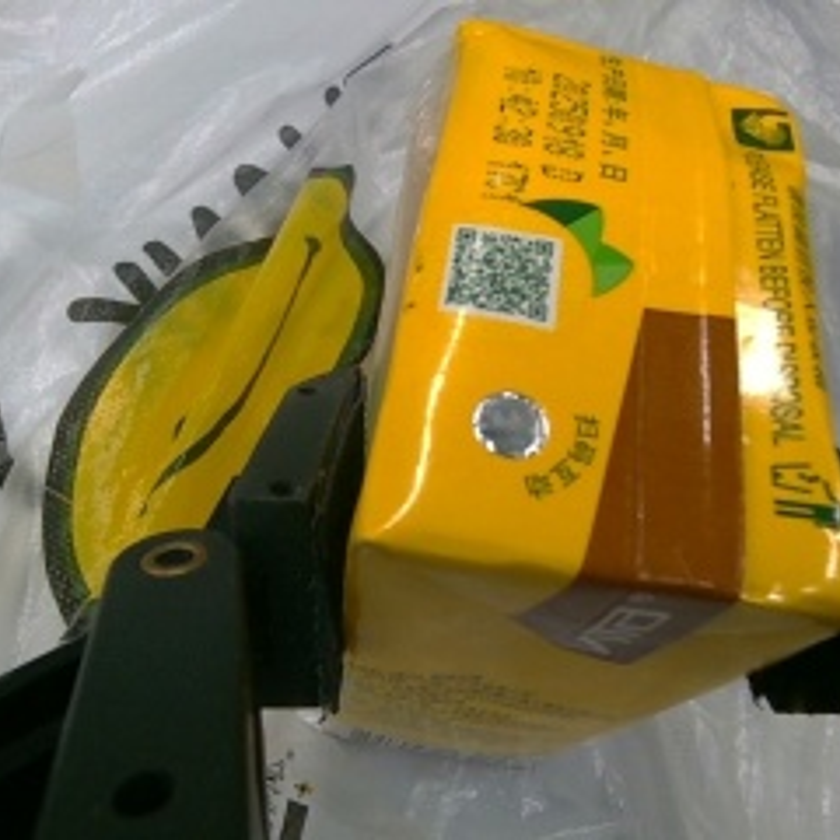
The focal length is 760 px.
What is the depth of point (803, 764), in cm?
15.8
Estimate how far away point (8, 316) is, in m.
0.174
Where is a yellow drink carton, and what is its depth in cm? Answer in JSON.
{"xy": [593, 330], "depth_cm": 7.4}
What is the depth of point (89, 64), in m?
0.216
